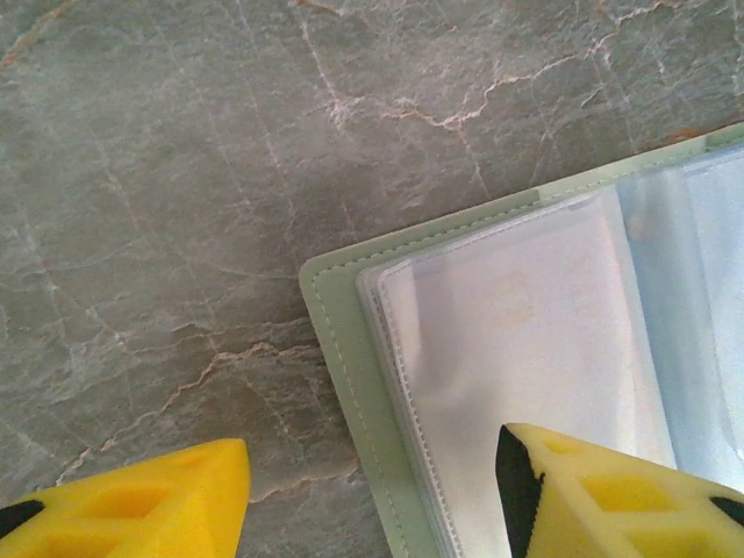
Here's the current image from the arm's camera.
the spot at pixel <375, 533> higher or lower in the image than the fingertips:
lower
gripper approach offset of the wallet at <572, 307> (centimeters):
2.6
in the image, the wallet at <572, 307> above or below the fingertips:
above
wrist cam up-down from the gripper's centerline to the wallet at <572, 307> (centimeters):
up 1.9
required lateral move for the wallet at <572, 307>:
right
